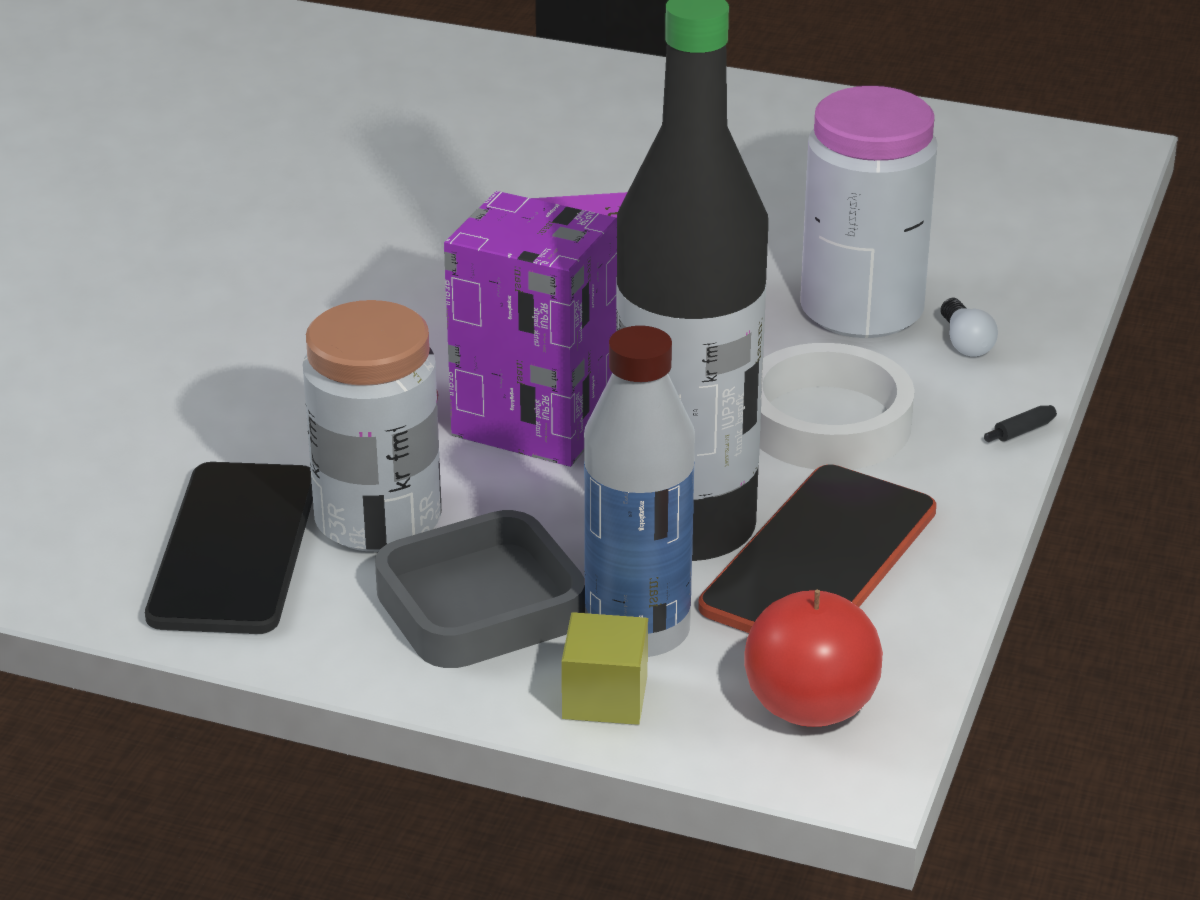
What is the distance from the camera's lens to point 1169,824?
2290mm

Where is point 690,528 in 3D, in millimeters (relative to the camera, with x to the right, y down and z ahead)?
(45, 39, 1287)

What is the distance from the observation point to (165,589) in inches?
52.92

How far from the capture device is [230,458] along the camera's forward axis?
145.7 cm

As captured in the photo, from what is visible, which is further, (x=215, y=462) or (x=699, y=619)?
(x=215, y=462)

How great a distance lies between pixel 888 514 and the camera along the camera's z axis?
139.8 cm

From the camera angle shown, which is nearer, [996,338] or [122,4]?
[996,338]

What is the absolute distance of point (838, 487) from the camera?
1419 mm

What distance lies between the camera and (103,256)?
1.642 metres

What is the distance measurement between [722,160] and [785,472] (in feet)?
0.782

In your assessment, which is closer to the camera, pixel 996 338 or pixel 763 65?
pixel 996 338

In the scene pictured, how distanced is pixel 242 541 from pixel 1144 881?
1.123 meters

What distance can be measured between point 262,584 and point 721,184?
317mm

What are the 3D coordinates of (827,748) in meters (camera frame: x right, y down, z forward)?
(0.109, 0.144, 1.254)

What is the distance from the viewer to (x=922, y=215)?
1.523 m

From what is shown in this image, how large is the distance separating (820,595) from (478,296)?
27.9 centimetres

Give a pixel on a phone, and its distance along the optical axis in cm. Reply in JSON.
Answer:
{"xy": [232, 549], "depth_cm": 137.3}

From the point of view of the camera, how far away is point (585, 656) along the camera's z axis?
1.251 metres
